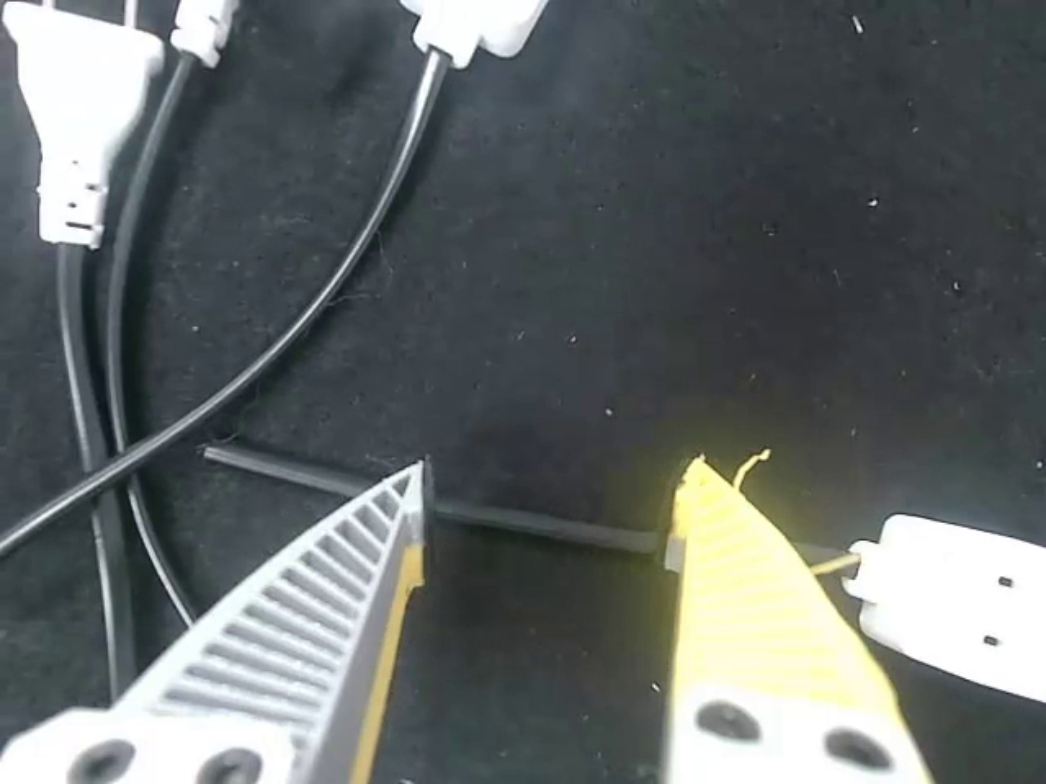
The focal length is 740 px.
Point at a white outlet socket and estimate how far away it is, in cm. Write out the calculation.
Pixel: (965, 596)
Opposite edges: (937, 666), (971, 530)
Size in the image = √((971 - 937)² + (666 - 530)²) = 140 px
Actual size ≈ 2.8 cm
Depth = focal length · actual size / size in the image = 740 · 2.8 / 140 = 14.8 cm
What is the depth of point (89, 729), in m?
0.07
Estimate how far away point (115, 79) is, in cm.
13.1
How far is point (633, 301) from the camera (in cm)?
15.9
